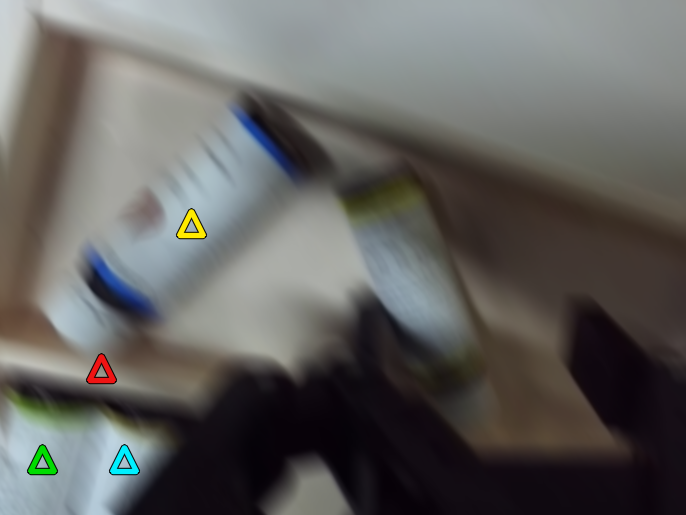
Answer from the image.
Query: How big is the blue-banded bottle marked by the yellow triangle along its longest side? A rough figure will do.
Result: 3 inches
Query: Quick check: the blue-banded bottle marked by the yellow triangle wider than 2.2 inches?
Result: nope
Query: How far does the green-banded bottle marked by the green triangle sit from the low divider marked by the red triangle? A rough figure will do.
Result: 1 inch
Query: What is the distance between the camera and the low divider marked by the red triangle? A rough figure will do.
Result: 6 inches
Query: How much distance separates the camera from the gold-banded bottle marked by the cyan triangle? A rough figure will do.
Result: 6 inches
